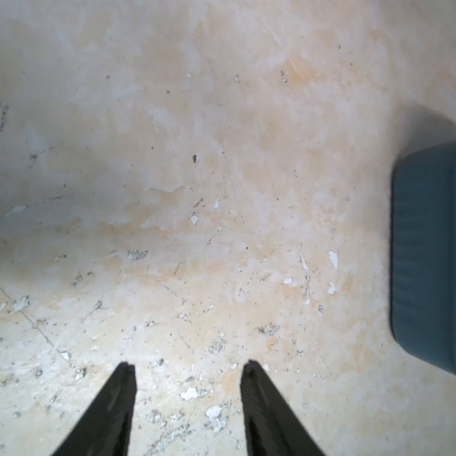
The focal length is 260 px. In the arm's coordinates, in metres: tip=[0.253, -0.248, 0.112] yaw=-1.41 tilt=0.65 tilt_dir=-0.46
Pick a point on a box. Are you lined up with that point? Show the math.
Box: pixel (423, 256)
Going straight down, the gripper lands at: (139, 309)
Offset right in the picture ~ 0.281 m
Offset up in the picture ~ 0.031 m
Picture right, in the arm's axes = (cos(yaw), sin(yaw)) = (cos(-1.41), sin(-1.41)) = (0.160, -0.987)
Picture up, in the arm's axes = (-sin(yaw), cos(yaw)) = (0.987, 0.160)
Move = offset right * picture right + offset up * picture up = 0.281 * (0.160, -0.987) + 0.031 * (0.987, 0.160) = (0.076, -0.272) m
Target = tip + move = (0.253, -0.248) + (0.076, -0.272) = (0.329, -0.520) m
Length of the move = sqrt(0.076**2 + (-0.272)**2) = 0.282 m
Lined up (within 0.02 m)? 0.282 >= 0.02, so no
